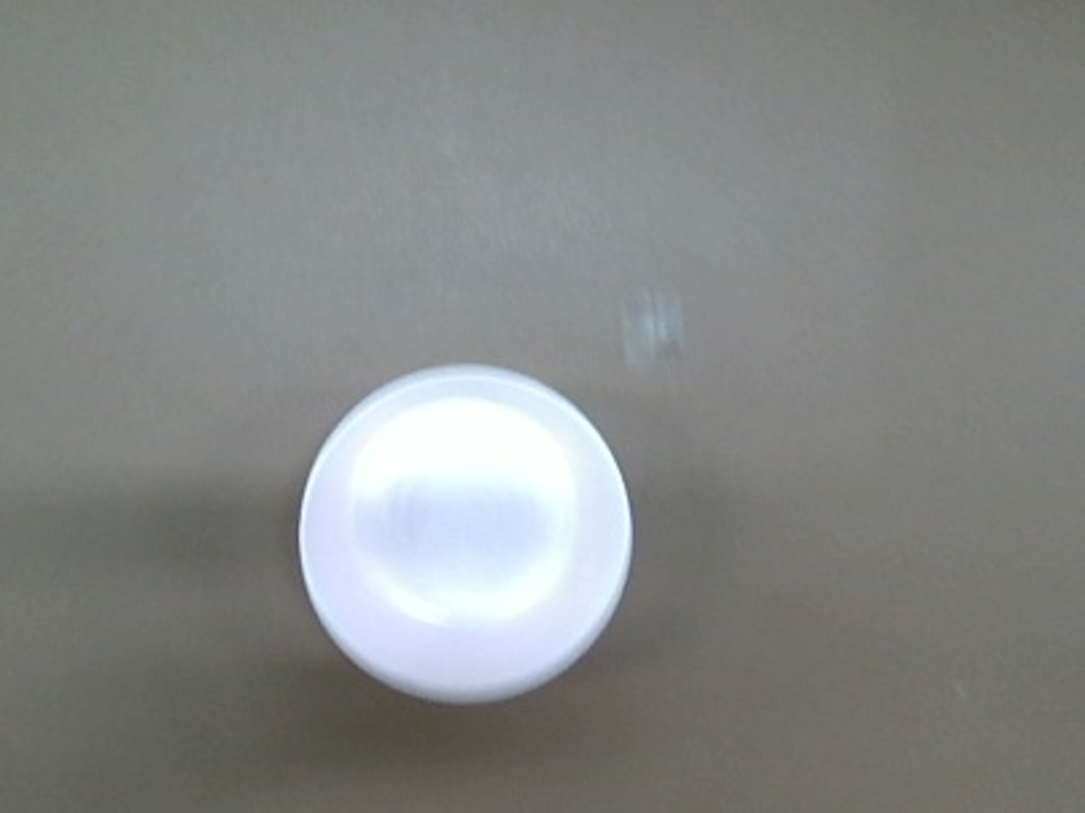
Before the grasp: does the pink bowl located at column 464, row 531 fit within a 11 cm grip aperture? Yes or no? No.
